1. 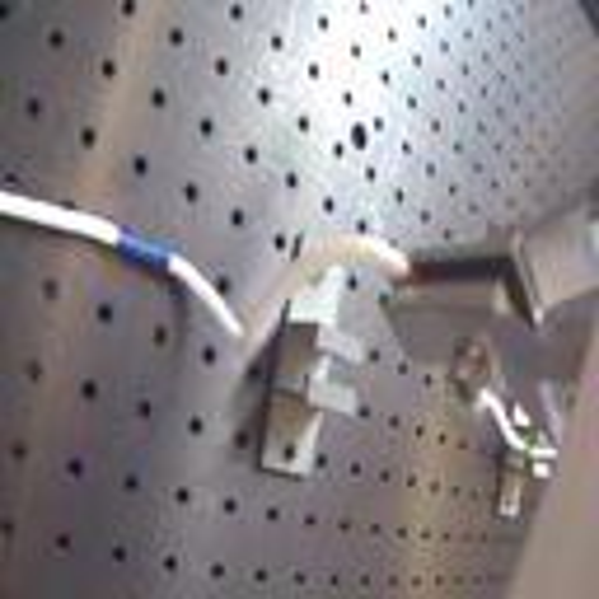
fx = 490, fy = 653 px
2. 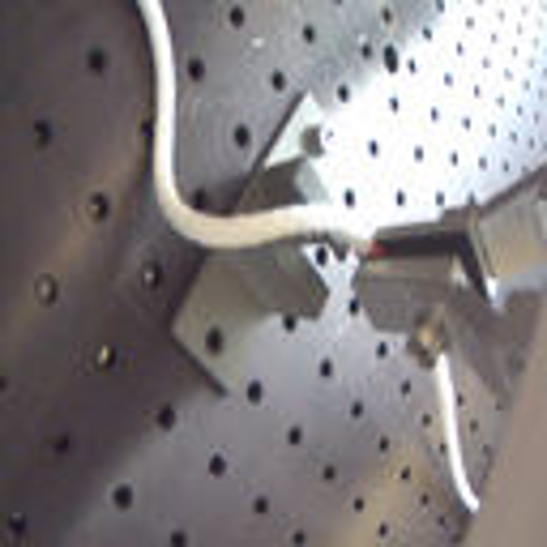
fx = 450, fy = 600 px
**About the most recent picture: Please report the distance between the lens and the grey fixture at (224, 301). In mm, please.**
The camera sees the grey fixture at (224, 301) at a depth of 149mm.

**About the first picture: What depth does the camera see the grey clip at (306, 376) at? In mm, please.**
From the lens, the grey clip at (306, 376) is about 215mm away.

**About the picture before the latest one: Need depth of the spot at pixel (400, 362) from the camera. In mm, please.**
The range from the camera to the spot at pixel (400, 362) is 286mm.

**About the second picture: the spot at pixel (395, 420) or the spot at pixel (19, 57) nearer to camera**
From the camera's viewpoint, the closer of the spot at pixel (395, 420) and the spot at pixel (19, 57) is the spot at pixel (19, 57).

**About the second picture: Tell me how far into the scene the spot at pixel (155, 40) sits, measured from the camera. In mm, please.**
The camera is separated from the spot at pixel (155, 40) by 132mm.

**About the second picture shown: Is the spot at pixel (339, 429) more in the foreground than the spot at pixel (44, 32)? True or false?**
False.

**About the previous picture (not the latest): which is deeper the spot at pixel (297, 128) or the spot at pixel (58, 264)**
Given the spot at pixel (297, 128) and the spot at pixel (58, 264), the farther one from the lens is the spot at pixel (297, 128).

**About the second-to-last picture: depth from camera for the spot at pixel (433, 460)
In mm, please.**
The spot at pixel (433, 460) lies at roughly 306mm from the camera.

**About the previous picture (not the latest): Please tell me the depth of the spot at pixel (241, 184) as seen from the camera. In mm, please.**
The distance from the camera to the spot at pixel (241, 184) is 225mm.

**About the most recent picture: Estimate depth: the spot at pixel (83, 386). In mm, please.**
The distance from the camera to the spot at pixel (83, 386) is 124mm.

